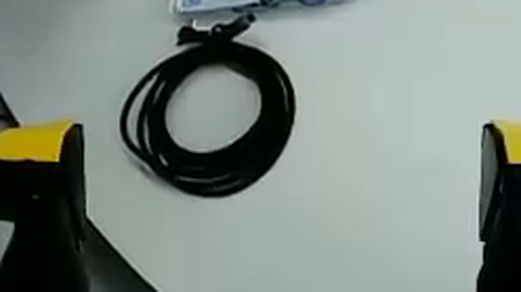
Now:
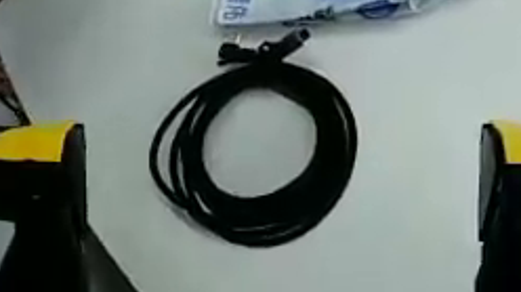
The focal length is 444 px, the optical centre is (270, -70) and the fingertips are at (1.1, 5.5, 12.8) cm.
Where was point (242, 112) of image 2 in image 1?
[198, 84]
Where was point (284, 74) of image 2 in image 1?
[234, 52]
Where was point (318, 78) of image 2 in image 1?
[263, 55]
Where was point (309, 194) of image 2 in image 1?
[253, 150]
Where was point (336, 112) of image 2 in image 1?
[278, 84]
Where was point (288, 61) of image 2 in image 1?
[237, 41]
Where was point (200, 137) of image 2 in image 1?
[163, 106]
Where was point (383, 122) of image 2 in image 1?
[320, 94]
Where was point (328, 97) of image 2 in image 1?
[272, 71]
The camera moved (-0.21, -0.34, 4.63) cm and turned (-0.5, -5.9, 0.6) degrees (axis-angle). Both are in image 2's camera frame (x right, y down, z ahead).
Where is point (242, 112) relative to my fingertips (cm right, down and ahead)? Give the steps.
In image 1: (198, 84)
Lens distortion: large, but it mostly cancels out here
With the camera's turn undone = (198, 84) rotated by (0.5, 5.9, -0.6) degrees = (246, 78)
Parallax in y = 78 - 112 = -34 px
Pixels from centre = 78 - (-70) = 148 px
Depth = (focal length * move down - pixels from centre * move ahead) / parallax = (444 * (-0.34) - 148 * 4.63) / (-34) = (-150.96 - 685.24) / (-34) = -836.2 / (-34) = 24.6 cm
Right of the camera ~ -1.6 cm
Down from the camera ~ 10.7 cm
From the fingertips = (right, down, depth) - fingertips = (-1.6, 10.7, 24.6) - (1.1, 5.5, 12.8) = (-2.7, 5.2, 11.8) cm
Between the fingers? no
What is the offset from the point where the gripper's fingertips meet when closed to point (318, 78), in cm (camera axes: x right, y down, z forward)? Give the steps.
In image 1: (263, 55)
Lens distortion: too large to triangulate
Depth ~ 22.9 cm
Right of the camera ~ 2.6 cm
Down from the camera ~ 8.0 cm
From the fingertips = (right, down, depth) - fingertips = (2.6, 8.0, 22.9) - (1.1, 5.5, 12.8) = (1.5, 2.5, 10.1) cm
Between the fingers? no
